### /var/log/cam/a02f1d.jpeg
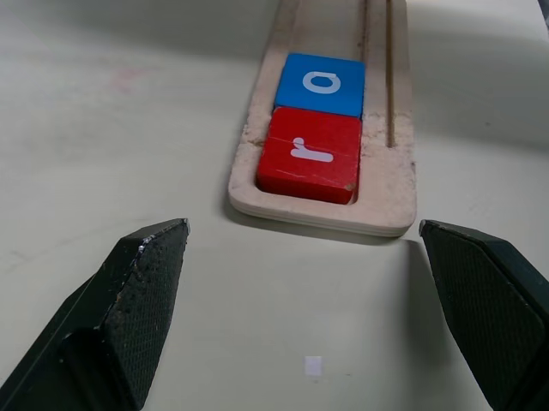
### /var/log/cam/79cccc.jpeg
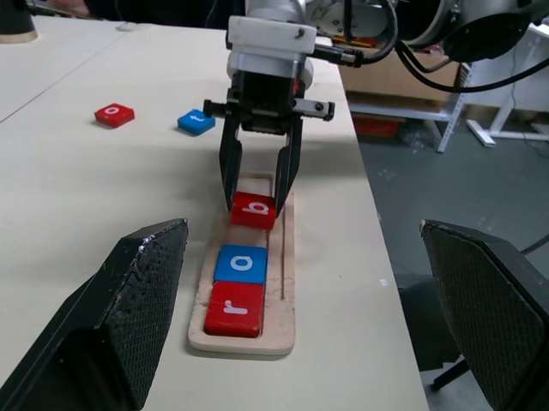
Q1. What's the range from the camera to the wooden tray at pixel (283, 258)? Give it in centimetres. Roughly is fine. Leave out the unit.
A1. 24

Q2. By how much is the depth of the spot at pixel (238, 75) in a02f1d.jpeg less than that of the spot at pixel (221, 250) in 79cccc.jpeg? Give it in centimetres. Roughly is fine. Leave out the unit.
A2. 8

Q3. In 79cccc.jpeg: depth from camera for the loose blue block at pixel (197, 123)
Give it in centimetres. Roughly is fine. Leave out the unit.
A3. 36

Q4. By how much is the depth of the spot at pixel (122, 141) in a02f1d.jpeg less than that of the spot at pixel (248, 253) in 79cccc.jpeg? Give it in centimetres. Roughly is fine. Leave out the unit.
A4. 10

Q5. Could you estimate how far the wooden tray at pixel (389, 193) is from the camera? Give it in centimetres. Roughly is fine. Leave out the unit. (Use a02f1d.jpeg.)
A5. 11

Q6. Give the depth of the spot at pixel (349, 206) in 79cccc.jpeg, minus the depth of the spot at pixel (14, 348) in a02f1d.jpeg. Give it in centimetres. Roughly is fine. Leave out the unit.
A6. 20

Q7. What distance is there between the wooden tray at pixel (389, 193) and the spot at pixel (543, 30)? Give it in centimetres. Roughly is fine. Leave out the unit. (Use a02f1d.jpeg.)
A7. 15

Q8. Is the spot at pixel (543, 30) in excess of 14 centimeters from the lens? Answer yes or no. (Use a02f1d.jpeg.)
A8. Yes

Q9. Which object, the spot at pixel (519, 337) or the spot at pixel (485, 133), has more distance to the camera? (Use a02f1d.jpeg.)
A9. spot at pixel (485, 133)

